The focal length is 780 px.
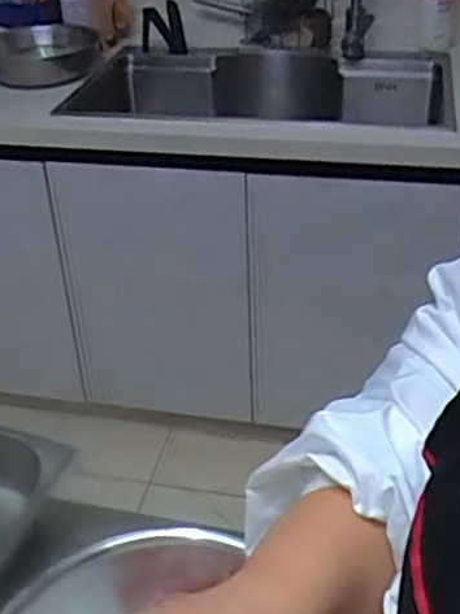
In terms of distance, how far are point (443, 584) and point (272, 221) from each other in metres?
1.297

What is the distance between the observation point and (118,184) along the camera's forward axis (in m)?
1.521

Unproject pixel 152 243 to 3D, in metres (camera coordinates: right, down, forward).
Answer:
(-0.159, -0.131, 1.590)

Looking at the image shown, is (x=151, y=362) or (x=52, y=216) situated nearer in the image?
(x=52, y=216)

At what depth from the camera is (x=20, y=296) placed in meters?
1.715

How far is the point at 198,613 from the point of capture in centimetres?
29.5

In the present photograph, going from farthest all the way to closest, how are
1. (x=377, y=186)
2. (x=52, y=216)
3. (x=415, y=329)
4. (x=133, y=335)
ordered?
(x=133, y=335)
(x=52, y=216)
(x=377, y=186)
(x=415, y=329)

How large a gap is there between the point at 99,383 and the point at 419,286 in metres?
0.773

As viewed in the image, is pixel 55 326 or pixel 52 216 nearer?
pixel 52 216

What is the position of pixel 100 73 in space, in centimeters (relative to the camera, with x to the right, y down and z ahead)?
(-29.0, -52.6, 173.0)

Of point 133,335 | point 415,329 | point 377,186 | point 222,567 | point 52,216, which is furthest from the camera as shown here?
point 133,335

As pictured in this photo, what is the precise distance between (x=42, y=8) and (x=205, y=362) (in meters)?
0.956

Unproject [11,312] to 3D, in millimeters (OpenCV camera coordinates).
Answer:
(-492, 11, 1743)

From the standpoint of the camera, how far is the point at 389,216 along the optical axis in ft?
4.863

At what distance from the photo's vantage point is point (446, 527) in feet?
0.862

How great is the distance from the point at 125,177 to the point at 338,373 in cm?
66.9

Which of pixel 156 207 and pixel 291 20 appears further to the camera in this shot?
pixel 291 20

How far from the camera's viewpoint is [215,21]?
196.5 cm

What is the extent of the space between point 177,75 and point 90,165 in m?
0.481

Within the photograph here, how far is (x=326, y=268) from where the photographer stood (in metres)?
1.624

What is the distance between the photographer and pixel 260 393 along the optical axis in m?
1.801

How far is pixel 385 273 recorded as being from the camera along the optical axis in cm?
160.2

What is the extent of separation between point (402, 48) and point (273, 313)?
0.666m
